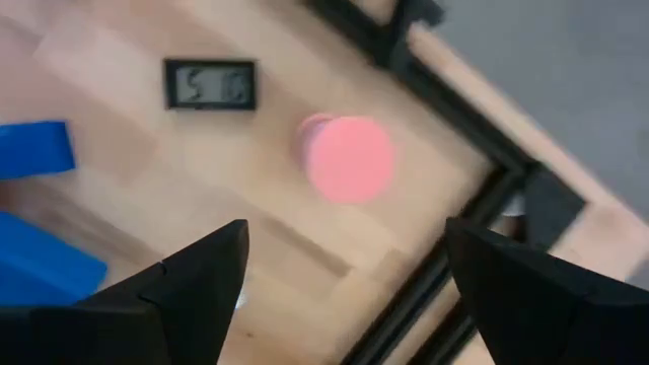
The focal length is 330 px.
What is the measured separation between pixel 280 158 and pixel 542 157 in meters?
0.222

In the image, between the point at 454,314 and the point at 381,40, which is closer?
the point at 381,40

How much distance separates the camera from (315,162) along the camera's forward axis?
6.33 inches

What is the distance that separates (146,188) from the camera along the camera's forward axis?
0.249m

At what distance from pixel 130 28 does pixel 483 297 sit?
0.263 m

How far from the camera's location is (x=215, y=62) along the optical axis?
0.227 meters

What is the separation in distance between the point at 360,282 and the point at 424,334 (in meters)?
0.079

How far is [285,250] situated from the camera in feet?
0.889

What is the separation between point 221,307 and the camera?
8.5cm

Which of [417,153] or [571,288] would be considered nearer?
[571,288]

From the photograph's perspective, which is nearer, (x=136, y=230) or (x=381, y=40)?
(x=381, y=40)

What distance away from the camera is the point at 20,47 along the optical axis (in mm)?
222

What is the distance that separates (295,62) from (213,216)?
134 millimetres

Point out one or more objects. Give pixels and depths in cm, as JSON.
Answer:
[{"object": "pink cap", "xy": [347, 156], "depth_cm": 16.2}, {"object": "display", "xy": [211, 83], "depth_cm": 22.8}]

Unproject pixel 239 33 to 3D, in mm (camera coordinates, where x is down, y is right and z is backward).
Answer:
(-105, -59, -236)

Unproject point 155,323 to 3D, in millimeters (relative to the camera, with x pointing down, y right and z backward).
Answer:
(25, -29, -58)

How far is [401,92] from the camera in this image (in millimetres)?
257

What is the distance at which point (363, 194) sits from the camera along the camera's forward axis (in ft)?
0.544
